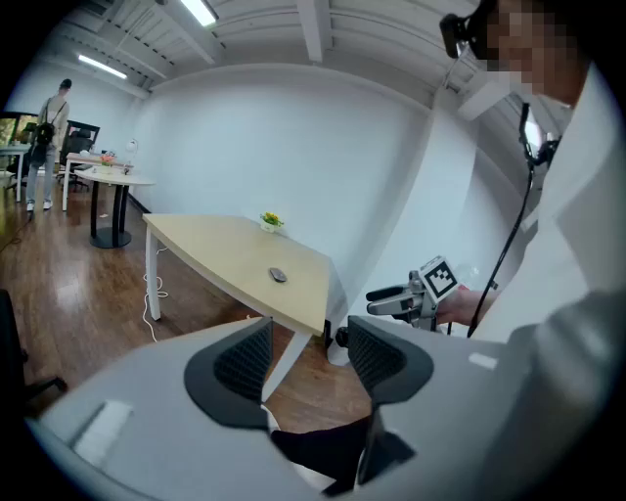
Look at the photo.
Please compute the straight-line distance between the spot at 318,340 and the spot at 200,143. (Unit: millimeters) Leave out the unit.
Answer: 2756
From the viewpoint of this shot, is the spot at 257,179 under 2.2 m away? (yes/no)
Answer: yes
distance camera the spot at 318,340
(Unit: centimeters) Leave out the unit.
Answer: 136.9
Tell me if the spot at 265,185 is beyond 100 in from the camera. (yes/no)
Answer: no
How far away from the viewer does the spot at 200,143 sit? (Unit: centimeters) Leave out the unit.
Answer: 138.3
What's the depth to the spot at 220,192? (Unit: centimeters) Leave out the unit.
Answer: 145.9
